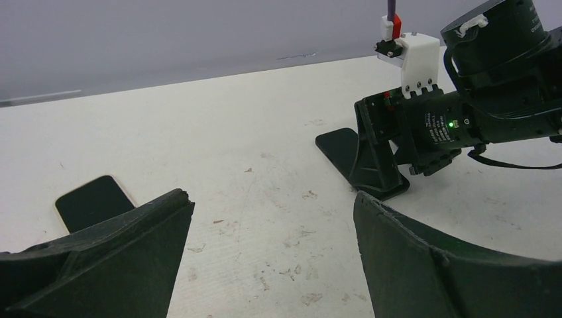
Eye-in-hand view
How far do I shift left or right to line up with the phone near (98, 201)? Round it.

For the phone near (98, 201): 0.22 meters to the left.

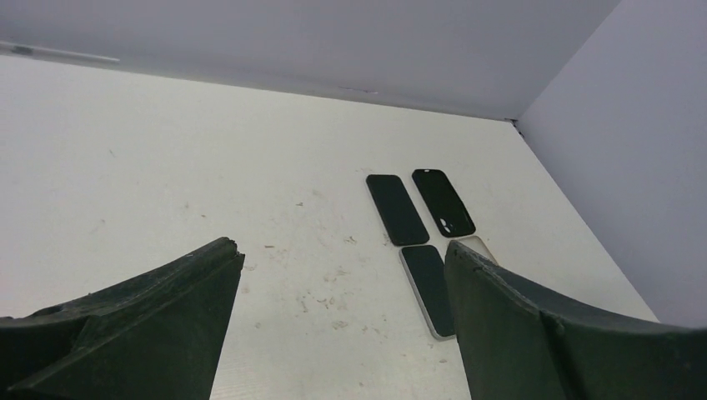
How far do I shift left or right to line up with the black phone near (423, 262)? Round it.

For the black phone near (423, 262): 0.11 meters to the right.

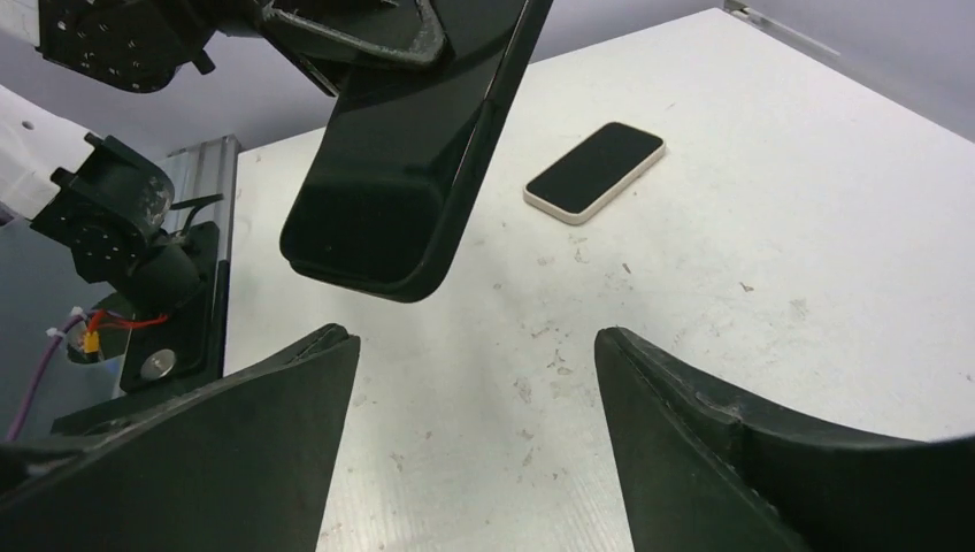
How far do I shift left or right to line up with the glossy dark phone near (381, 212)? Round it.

For the glossy dark phone near (381, 212): 0.03 meters to the left.

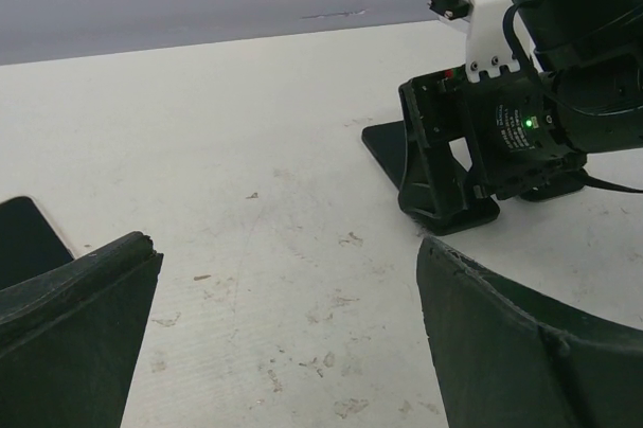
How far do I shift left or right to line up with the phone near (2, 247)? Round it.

For the phone near (2, 247): 0.22 meters to the left.

